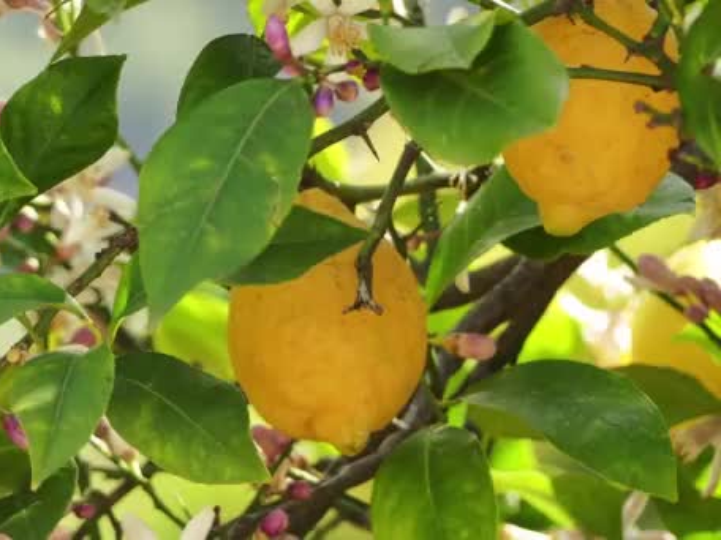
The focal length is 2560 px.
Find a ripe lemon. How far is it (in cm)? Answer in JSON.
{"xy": [329, 345], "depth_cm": 81.8}
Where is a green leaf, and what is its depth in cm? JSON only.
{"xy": [220, 187], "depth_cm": 70.1}
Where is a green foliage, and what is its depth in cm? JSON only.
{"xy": [184, 420], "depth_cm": 80.1}
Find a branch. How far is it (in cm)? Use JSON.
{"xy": [381, 229], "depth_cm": 80.0}
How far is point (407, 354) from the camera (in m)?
0.835
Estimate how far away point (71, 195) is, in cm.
105.5
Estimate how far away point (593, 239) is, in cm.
86.8
